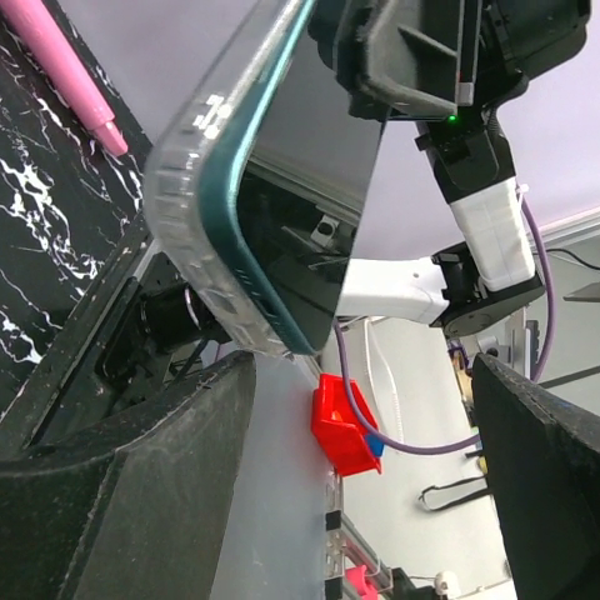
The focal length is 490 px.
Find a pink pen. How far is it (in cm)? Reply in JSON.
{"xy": [31, 19], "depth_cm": 44.5}
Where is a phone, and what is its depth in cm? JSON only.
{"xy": [259, 171], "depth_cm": 9.8}
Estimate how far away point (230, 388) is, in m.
0.122
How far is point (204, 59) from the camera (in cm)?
60.5
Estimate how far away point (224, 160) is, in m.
0.090
